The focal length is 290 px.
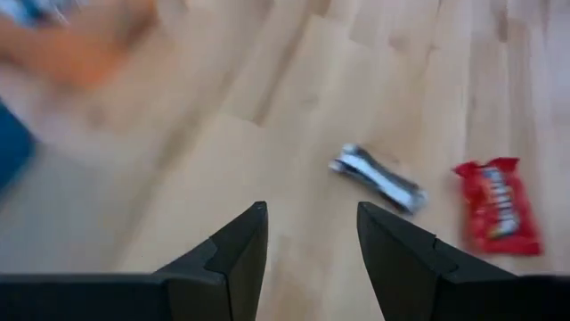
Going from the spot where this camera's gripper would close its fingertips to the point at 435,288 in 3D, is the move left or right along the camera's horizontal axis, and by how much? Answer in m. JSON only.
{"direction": "right", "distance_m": 0.021}

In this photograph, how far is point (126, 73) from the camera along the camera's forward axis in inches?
9.93

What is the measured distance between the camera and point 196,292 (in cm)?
4.4

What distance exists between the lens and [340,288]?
0.199 meters

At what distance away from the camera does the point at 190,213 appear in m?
0.208

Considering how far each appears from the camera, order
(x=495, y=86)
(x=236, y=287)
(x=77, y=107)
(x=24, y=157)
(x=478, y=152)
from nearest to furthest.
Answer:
1. (x=236, y=287)
2. (x=24, y=157)
3. (x=77, y=107)
4. (x=478, y=152)
5. (x=495, y=86)

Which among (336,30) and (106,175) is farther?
(336,30)

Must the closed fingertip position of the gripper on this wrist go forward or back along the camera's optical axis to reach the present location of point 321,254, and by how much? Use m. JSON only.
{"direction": "forward", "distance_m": 0.097}

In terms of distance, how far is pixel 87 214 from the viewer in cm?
20.0

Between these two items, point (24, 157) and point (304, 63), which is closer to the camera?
point (24, 157)

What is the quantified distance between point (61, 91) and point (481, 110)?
38.3 centimetres

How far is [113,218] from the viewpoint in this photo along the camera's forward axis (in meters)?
0.200

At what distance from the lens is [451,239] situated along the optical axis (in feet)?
0.731

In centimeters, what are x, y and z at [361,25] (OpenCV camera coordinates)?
(8.1, -15.1, 31.4)

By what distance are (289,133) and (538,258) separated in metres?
0.220

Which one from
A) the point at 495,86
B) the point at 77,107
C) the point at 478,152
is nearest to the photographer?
the point at 77,107

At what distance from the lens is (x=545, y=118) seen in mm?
288

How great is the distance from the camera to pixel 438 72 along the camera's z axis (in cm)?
29.8

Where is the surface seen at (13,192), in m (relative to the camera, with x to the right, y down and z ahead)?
(-0.192, 0.020, 0.200)

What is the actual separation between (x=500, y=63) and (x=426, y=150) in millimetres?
161

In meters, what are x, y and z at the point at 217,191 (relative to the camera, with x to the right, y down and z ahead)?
(-0.053, 0.021, 0.217)

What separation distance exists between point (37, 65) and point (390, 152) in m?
0.298

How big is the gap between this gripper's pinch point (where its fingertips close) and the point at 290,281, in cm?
10.8

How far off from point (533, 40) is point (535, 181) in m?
0.195

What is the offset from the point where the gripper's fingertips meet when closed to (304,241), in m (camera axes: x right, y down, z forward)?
(0.002, 0.038, 0.100)

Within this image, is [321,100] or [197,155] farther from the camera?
[321,100]

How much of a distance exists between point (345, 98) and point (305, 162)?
3.10 inches
